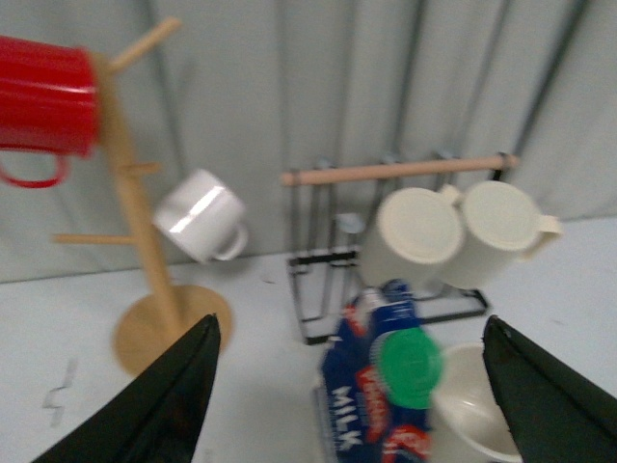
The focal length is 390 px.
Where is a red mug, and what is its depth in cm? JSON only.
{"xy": [43, 95], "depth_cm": 21.2}
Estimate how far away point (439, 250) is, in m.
0.33
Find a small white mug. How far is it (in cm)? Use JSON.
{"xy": [200, 218], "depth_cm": 33.9}
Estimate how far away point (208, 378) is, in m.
0.09
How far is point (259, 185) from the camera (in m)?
0.43
